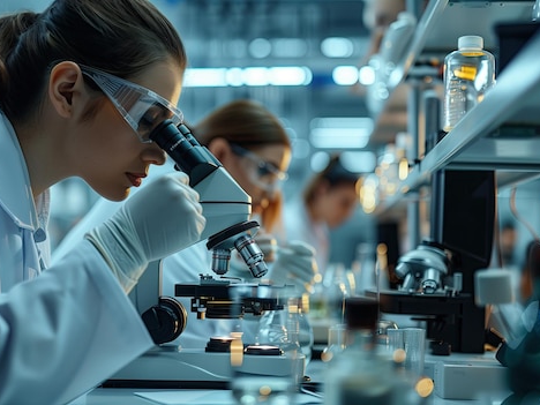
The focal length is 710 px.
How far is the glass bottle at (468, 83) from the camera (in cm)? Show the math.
Edges: (460, 36), (456, 124)
Actual span: about 24.1 cm
Span in pixels = sqrt((460 - 456)^2 + (124 - 36)^2) = 88 px
Depth = focal length * actual span / span in pixels = 710 * 24.1 / 88 = 194.4 cm
